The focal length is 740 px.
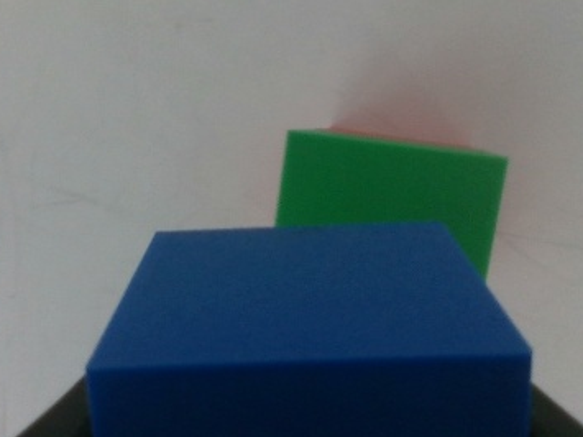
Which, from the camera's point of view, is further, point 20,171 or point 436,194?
point 20,171

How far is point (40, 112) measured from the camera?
10.15 inches

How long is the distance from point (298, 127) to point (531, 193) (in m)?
0.08

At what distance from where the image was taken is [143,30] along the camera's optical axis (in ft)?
0.83

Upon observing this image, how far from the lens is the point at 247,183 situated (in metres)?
0.26

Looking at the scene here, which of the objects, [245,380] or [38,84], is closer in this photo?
[245,380]

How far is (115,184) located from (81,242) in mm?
25

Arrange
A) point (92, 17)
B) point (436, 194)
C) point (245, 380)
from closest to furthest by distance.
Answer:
point (245, 380) < point (436, 194) < point (92, 17)

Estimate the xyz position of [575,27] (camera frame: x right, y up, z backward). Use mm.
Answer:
(95, 64, -254)

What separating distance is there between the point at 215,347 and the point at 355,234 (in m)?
0.05

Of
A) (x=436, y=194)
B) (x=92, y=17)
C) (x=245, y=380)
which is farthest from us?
(x=92, y=17)

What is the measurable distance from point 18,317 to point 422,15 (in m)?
0.18

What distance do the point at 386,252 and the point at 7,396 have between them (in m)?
0.19

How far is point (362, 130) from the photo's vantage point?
259mm

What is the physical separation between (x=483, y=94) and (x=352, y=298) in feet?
0.55

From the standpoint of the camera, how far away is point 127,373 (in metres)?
0.09

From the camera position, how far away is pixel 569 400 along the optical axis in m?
0.26

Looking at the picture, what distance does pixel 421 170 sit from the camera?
0.18 m

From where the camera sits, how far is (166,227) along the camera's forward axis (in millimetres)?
261

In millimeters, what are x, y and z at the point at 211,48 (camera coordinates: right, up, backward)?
(-28, 58, -254)

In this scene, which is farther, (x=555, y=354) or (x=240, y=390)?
(x=555, y=354)

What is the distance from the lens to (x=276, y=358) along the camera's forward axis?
0.295ft

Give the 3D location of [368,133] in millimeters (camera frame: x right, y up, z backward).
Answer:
(27, 29, -259)
